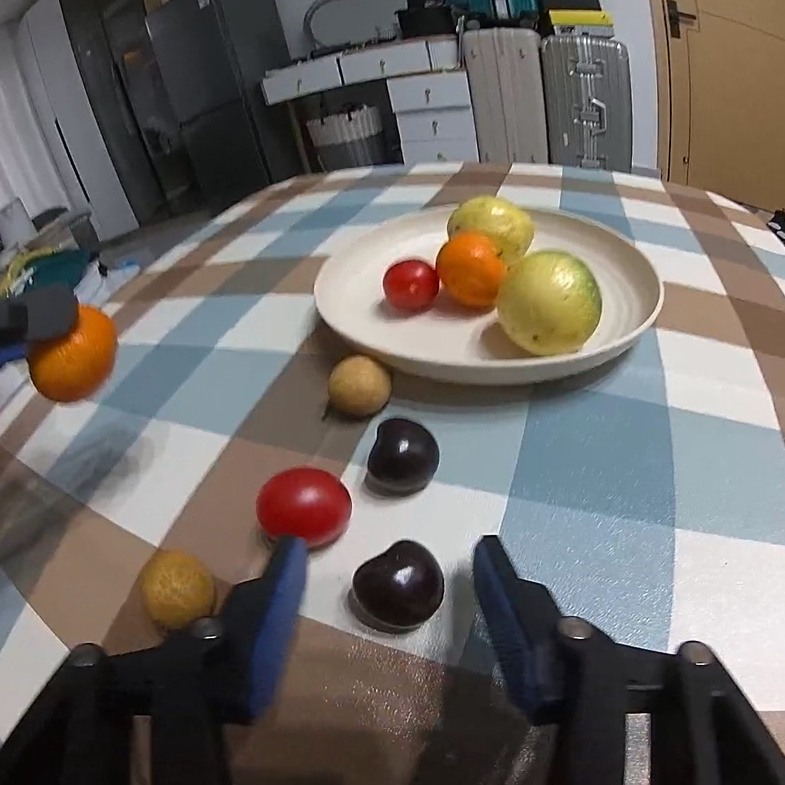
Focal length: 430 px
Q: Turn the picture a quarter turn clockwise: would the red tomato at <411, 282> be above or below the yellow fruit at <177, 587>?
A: below
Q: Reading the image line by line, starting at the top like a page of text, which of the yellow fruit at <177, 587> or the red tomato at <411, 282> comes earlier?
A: the red tomato
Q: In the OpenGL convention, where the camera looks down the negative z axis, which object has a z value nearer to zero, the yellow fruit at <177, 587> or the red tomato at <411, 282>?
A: the yellow fruit
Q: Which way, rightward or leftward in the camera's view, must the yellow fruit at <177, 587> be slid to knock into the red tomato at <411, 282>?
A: rightward
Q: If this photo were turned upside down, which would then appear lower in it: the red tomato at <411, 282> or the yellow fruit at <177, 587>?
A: the red tomato
